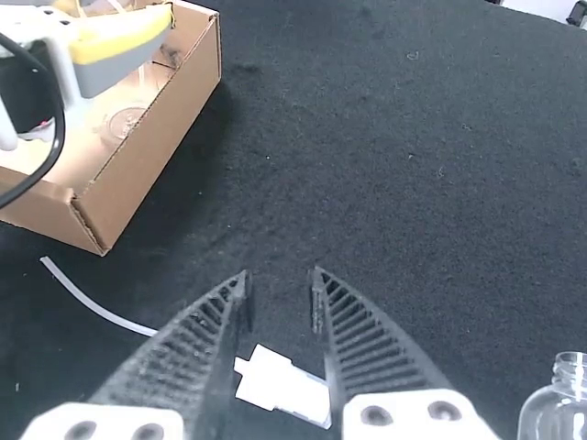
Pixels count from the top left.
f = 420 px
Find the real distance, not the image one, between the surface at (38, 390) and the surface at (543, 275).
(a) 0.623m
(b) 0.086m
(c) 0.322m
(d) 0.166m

c

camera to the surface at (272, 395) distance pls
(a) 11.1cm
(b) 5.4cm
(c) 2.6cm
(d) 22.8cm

d

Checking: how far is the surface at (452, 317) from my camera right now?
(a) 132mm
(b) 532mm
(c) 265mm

c

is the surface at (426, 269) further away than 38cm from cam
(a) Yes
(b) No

b

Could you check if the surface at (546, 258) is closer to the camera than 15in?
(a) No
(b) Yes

b

